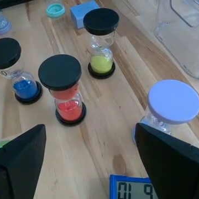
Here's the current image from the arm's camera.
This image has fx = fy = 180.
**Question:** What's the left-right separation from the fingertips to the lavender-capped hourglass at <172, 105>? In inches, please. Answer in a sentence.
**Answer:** The lateral offset of the lavender-capped hourglass at <172, 105> from the gripper fingertips is 2.9 inches to the right.

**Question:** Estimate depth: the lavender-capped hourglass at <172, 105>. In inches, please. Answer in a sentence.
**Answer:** Along the camera's viewing axis, the lavender-capped hourglass at <172, 105> is 6.2 inches out.

